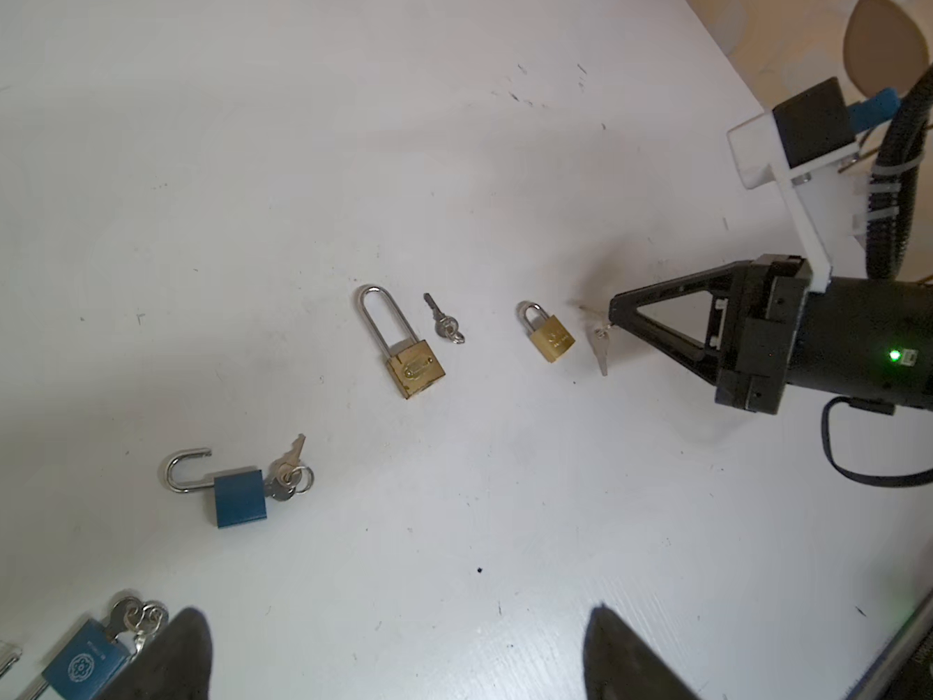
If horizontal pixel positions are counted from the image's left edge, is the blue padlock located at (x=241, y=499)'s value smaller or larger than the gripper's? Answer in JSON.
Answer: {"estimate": "smaller"}
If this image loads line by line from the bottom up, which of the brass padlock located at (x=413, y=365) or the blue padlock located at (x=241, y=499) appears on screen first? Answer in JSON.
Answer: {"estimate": "the blue padlock"}
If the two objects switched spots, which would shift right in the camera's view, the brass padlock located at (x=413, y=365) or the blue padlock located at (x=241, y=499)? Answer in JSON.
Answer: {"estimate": "the blue padlock"}
